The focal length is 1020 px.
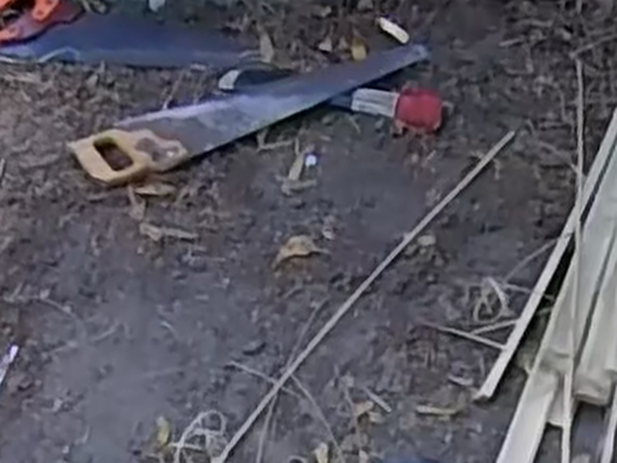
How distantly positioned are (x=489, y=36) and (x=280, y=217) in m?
0.452

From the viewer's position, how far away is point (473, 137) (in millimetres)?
1427

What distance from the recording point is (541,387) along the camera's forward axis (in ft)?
3.698

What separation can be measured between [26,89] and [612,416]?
959mm

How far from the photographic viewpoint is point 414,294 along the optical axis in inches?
49.18

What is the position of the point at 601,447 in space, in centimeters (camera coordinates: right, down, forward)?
(29.9, 22.1, 105.8)

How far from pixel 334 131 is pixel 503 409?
1.624 feet

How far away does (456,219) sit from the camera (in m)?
1.340

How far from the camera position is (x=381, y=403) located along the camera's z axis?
3.782 ft

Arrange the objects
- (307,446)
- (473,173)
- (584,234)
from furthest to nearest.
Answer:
1. (473,173)
2. (584,234)
3. (307,446)

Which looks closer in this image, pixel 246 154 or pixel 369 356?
pixel 369 356

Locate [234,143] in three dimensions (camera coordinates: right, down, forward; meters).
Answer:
(-0.105, -0.124, 1.440)

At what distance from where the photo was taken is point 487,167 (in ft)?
4.585

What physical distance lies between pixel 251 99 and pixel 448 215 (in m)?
0.341

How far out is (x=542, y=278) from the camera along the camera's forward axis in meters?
1.233

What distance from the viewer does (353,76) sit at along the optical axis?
150.1 centimetres

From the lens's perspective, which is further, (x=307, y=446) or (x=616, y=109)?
(x=616, y=109)

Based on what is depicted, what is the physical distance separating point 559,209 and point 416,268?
0.201 meters

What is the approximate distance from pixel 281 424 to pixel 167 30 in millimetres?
800

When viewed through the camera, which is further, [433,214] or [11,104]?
[11,104]

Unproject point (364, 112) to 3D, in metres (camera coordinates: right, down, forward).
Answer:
(0.079, -0.169, 1.452)

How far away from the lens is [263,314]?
1241mm

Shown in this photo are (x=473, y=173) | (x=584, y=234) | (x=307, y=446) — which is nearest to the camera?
(x=307, y=446)
